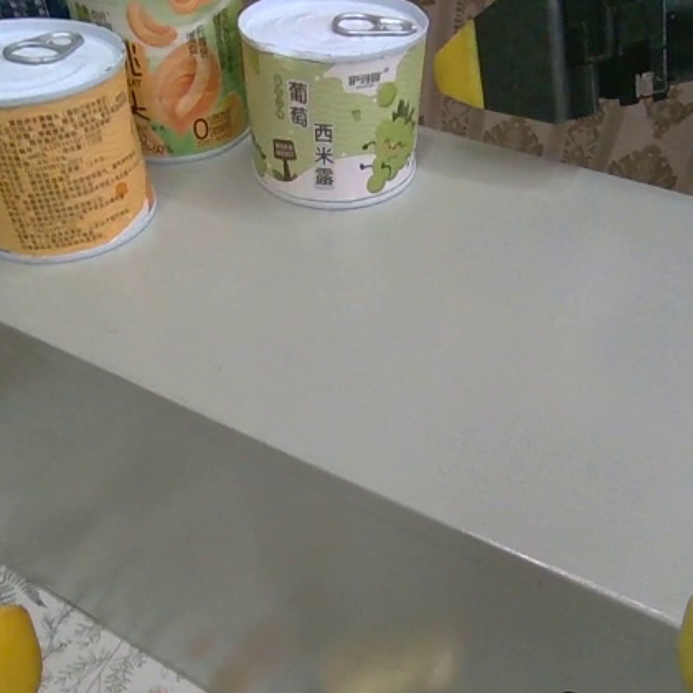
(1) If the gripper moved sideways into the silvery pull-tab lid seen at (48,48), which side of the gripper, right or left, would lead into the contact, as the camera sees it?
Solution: Left
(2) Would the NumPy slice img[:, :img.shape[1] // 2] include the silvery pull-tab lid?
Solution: Yes
